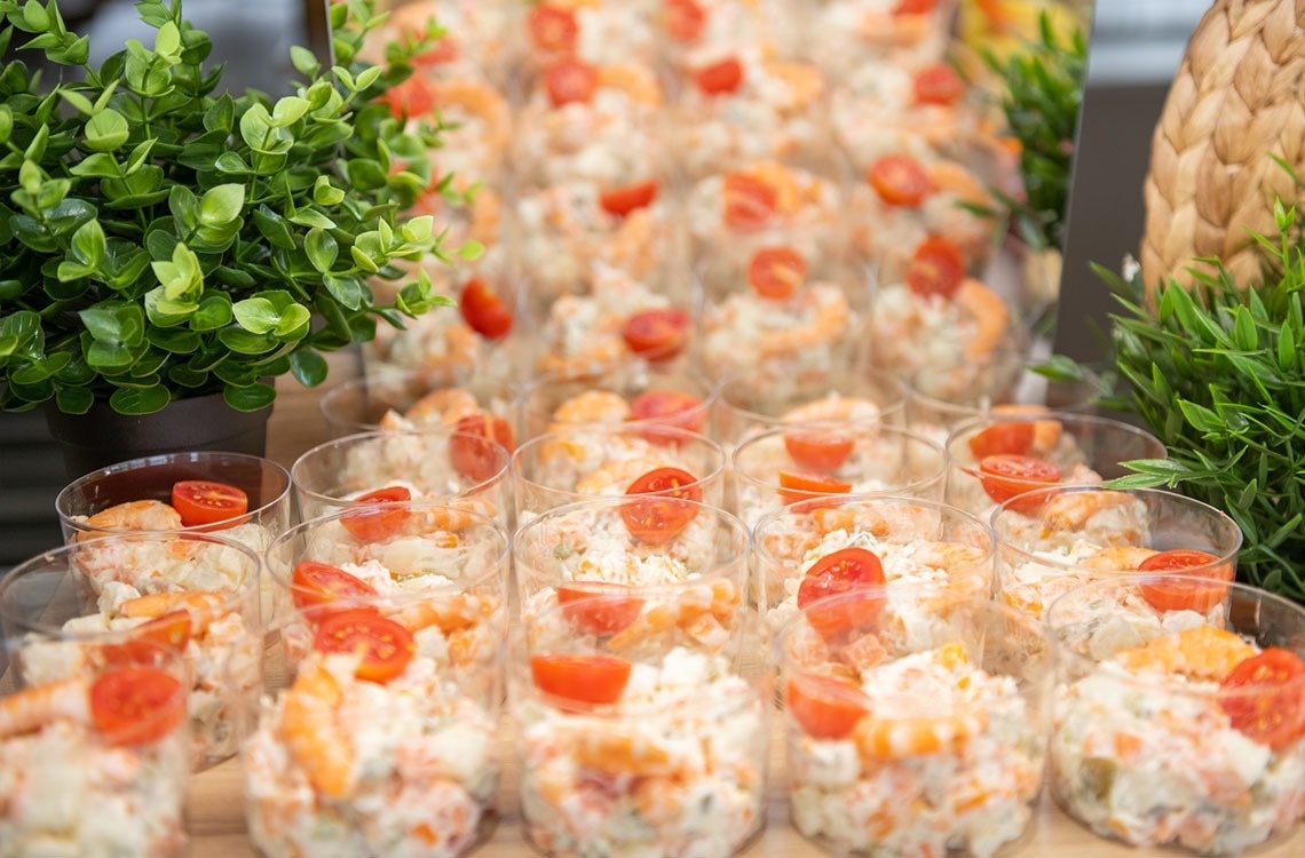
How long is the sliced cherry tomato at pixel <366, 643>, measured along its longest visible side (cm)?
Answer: about 2.9 centimeters
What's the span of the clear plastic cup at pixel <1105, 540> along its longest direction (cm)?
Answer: about 8.1 centimeters
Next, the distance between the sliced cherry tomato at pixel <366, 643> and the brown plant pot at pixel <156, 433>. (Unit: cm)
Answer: about 14.8 centimeters
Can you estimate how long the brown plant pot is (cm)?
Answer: about 7.3 centimeters
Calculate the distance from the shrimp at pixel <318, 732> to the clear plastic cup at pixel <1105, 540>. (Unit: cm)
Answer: about 27.8 centimeters
